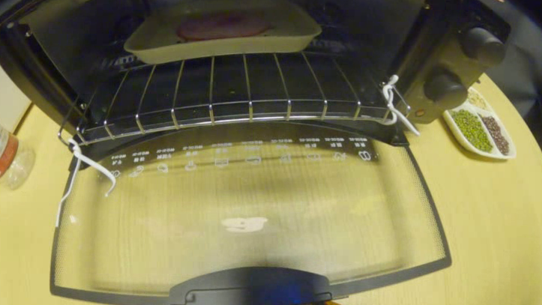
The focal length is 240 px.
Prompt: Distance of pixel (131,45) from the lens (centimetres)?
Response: 16.5 cm.

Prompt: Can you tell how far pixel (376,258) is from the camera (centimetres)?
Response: 15.2 cm.

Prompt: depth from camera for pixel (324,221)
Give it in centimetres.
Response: 16.7 cm.

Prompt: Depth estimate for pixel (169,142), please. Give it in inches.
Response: 7.7 in.

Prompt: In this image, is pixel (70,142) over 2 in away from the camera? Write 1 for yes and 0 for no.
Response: 1

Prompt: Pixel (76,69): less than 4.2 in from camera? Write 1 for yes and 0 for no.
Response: 0

